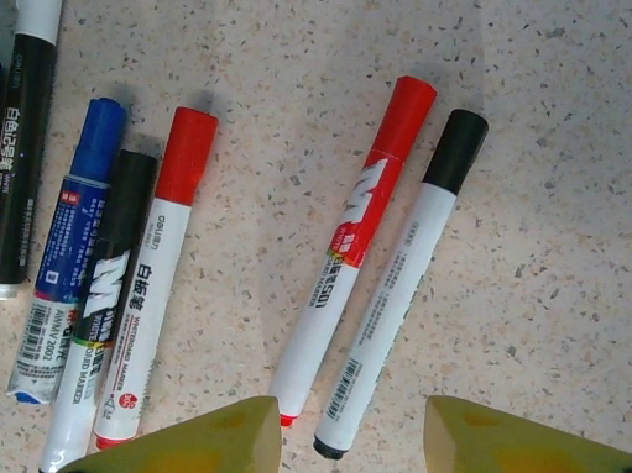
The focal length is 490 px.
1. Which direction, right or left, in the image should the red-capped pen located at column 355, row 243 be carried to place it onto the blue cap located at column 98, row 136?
left
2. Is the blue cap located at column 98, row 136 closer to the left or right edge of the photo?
left
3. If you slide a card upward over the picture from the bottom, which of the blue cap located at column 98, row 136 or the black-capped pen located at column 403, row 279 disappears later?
the blue cap
